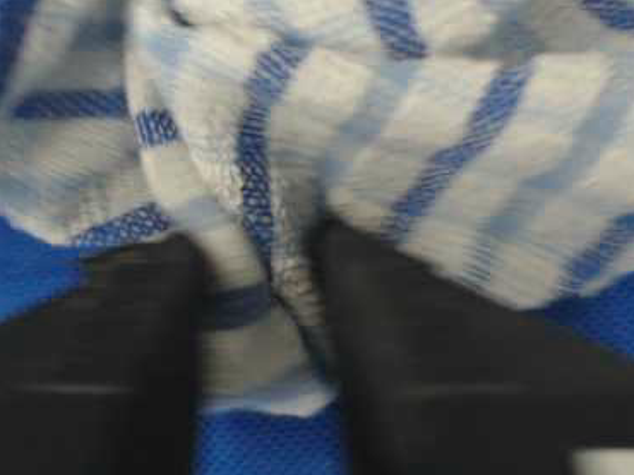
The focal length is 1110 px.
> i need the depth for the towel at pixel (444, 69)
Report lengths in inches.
4.9 inches
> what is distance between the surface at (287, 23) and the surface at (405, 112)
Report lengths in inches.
0.6 inches
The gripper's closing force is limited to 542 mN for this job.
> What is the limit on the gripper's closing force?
The closing force is limited to 542 mN.
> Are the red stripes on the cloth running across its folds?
The stripes on the cloth are not red; they are blue.
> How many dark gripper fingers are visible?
Two dark gripper fingers are visible.
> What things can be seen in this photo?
A striped cloth, a blue surface under it, and two blurry dark gripper fingers are in view.
